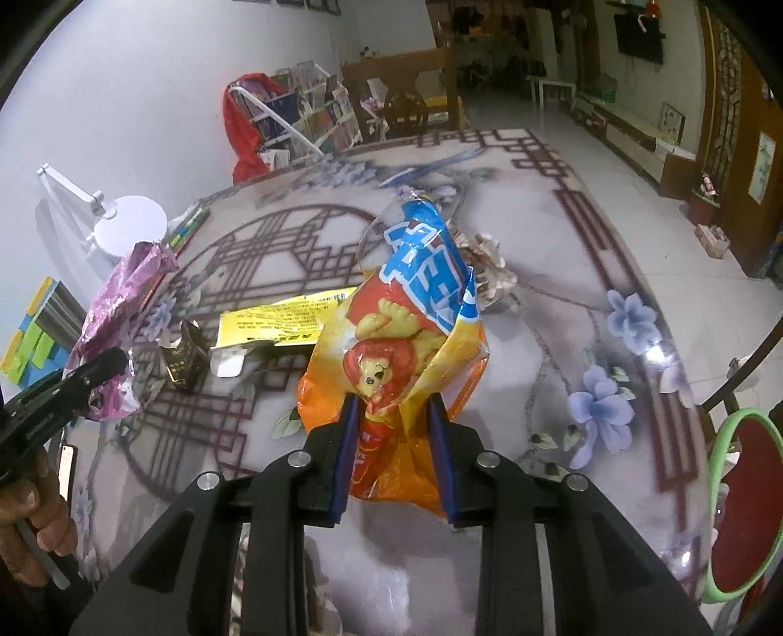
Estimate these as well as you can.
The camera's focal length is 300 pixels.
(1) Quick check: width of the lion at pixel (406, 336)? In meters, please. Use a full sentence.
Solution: To fit around the lion at pixel (406, 336), the fingers should spread 0.027m.
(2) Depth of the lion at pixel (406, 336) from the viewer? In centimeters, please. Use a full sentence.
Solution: The lion at pixel (406, 336) appears at a camera distance of 10.8cm.
